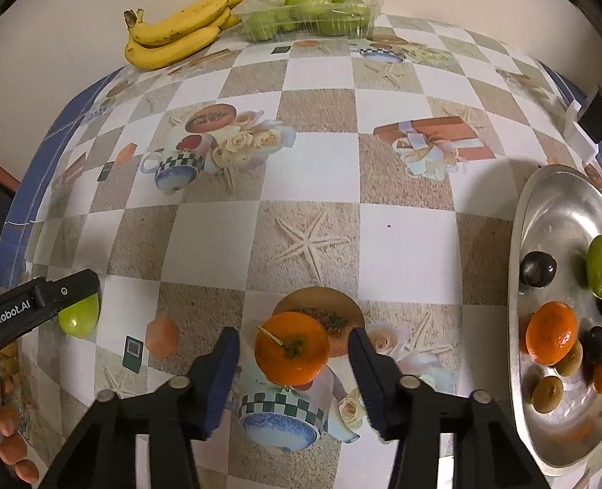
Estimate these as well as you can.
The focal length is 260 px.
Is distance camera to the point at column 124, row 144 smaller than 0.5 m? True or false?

true

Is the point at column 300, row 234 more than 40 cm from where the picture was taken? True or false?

false

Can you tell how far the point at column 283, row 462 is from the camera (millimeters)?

~112 mm

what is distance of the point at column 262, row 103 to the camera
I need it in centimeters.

~21.1 cm

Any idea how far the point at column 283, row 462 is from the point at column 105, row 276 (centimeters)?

~19.9 cm

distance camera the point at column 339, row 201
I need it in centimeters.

~16.6 cm

